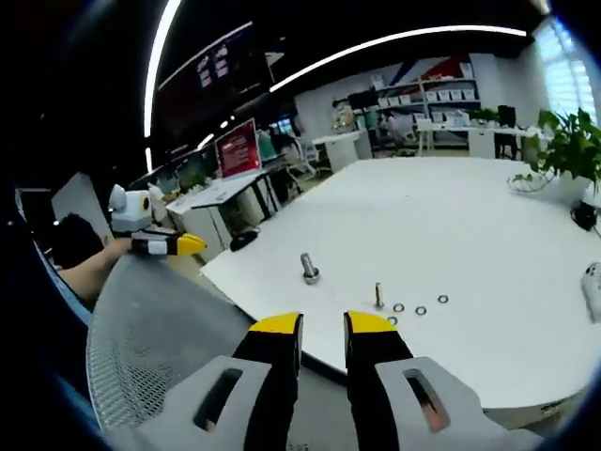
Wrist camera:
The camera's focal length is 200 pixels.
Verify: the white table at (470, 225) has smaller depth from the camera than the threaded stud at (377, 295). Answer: No.
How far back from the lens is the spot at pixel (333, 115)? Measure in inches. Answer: 222.5 in or so.
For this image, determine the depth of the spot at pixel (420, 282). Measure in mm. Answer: It's 329 mm away.
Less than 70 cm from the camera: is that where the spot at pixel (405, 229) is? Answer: Yes.
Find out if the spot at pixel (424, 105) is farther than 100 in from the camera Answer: Yes.
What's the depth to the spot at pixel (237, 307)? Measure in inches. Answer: 16.5 in or so.
